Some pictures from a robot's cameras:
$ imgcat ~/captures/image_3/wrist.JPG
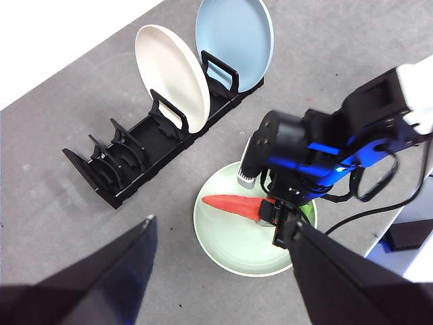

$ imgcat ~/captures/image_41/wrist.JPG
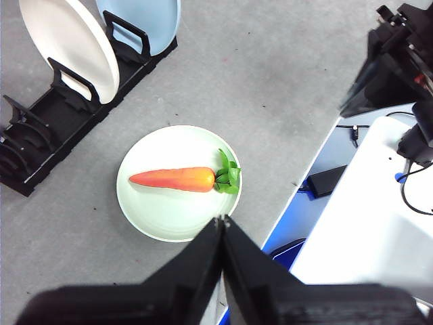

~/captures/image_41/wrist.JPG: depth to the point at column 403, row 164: 0.528 metres.
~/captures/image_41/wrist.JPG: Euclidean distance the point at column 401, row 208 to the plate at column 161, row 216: 0.384 metres.
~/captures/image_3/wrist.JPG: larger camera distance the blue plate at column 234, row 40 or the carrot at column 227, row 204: The blue plate.
